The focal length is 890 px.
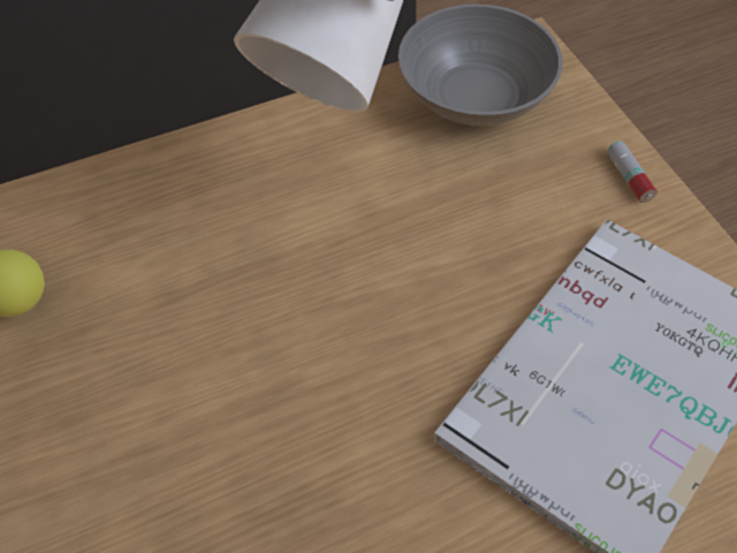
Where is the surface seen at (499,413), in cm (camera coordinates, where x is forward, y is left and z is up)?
(52.2, -7.7, -8.1)

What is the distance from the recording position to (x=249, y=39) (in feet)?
1.75

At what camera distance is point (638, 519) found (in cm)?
48.2

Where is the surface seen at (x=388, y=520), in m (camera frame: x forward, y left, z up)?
(0.498, -0.011, -0.137)

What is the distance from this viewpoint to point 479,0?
194.5 centimetres

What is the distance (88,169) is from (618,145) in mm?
389

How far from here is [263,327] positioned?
0.57 metres

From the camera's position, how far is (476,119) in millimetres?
634

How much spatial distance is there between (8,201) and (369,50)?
30.2cm

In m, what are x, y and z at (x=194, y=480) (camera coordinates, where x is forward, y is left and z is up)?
(0.516, 0.100, -0.118)

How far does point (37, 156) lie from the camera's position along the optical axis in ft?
3.22

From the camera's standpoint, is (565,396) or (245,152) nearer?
(565,396)

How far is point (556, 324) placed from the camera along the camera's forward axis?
556 millimetres

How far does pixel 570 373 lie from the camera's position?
53.6 cm

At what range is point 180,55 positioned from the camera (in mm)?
957

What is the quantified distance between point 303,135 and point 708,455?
366mm

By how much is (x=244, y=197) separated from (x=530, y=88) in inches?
9.29

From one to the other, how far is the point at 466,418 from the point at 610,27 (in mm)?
1570

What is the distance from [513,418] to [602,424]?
5.3cm
